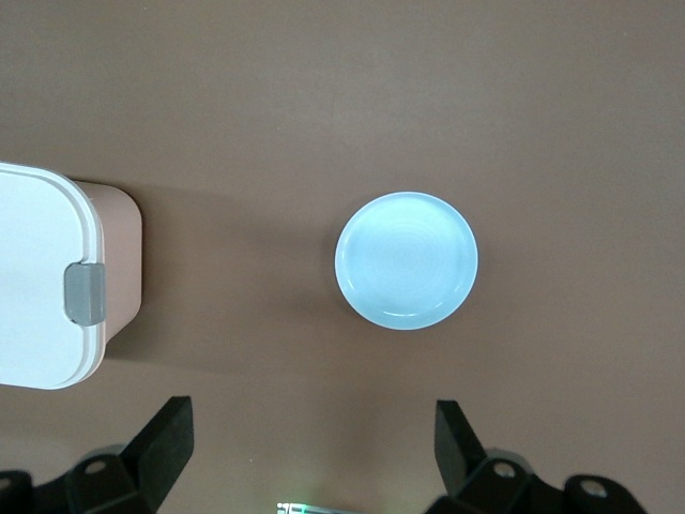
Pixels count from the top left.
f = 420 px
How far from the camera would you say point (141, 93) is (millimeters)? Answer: around 517 mm
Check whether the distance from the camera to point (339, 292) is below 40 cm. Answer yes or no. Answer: no
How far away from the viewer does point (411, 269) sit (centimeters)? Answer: around 54.8 cm
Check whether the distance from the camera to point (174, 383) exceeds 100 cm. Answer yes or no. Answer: no
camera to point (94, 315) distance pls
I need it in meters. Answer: around 0.432 m
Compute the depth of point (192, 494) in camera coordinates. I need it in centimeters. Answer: around 65.4 cm
